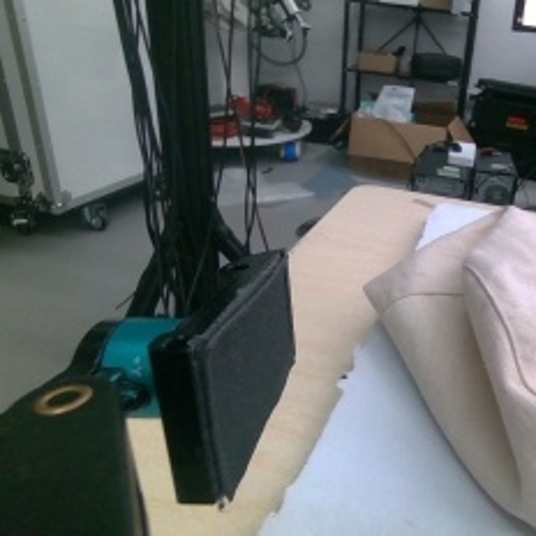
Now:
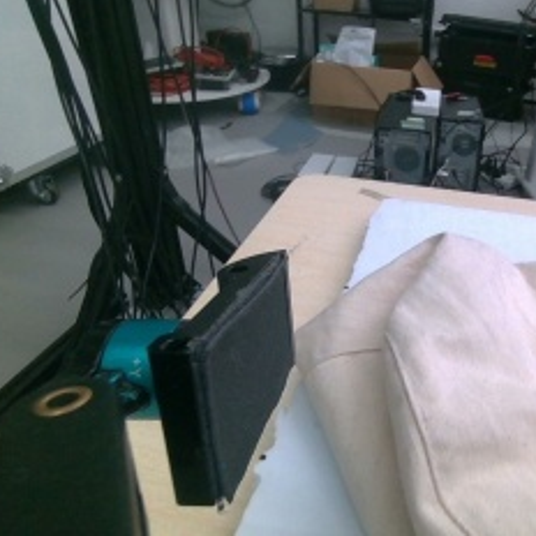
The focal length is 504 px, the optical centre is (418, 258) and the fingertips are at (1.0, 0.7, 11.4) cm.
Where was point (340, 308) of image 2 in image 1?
[415, 259]
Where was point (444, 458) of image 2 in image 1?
[526, 350]
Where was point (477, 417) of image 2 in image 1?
out of view
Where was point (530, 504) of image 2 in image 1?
out of view
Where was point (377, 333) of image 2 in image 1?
[449, 279]
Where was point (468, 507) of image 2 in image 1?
out of view
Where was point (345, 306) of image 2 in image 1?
[419, 258]
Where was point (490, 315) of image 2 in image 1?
out of view
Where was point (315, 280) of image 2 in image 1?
[376, 263]
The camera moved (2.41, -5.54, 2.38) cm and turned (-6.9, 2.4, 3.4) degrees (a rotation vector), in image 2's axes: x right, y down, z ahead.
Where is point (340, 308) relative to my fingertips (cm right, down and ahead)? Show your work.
Same point in image 1: (415, 259)
Lens distortion: small
Without the rotation = (415, 259) rotated by (6.9, -2.4, -3.4) degrees = (392, 199)
Disparity in y = 199 - 308 = -109 px
Pixels from centre = 199 - 258 = -59 px
Depth = (focal length * move down - pixels from centre * move ahead) / disparity = (504 * (-5.54) - (-59) * 2.38) / (-109) = (-2792.16 - (-140.42)) / (-109) = -2651.74 / (-109) = 24.3 cm
Right of the camera = (x - centre x) * depth / focal length = (340 - 418) * 24.3 / 504 = -3.8 cm
Down from the camera = (y - centre y) * depth / focal length = (308 - 258) * 24.3 / 504 = 2.4 cm
Offset = (right, down, depth) - fingertips = (-3.8, 2.4, 24.3) - (1.0, 0.7, 11.4) = (-4.8, 1.7, 12.9) cm
Between the fingers? no
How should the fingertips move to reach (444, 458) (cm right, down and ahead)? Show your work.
Same point in image 1: (526, 350)
Lens distortion: small
Without the rotation = (526, 350) rotated by (6.9, -2.4, -3.4) degrees = (506, 282)
Disparity in y = 282 - 458 = -176 px
Pixels from centre = 282 - 258 = 24 px
Depth = (focal length * move down - pixels from centre * move ahead) / disparity = (504 * (-5.54) - 24 * 2.38) / (-176) = (-2792.16 - 57.12) / (-176) = -2849.28 / (-176) = 16.2 cm
Right of the camera = (x - centre x) * depth / focal length = (444 - 418) * 16.2 / 504 = 0.8 cm
Down from the camera = (y - centre y) * depth / focal length = (458 - 258) * 16.2 / 504 = 6.4 cm
Offset = (right, down, depth) - fingertips = (0.8, 6.4, 16.2) - (1.0, 0.7, 11.4) = (-0.2, 5.7, 4.8) cm
Between the fingers? no
